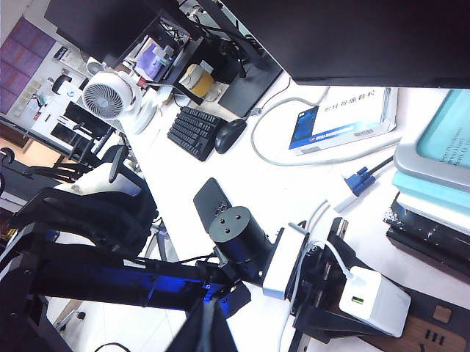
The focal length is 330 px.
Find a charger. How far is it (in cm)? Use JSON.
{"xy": [371, 297], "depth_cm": 30.8}
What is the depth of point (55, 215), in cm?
172.0
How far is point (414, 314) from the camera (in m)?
0.34
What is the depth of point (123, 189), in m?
1.91
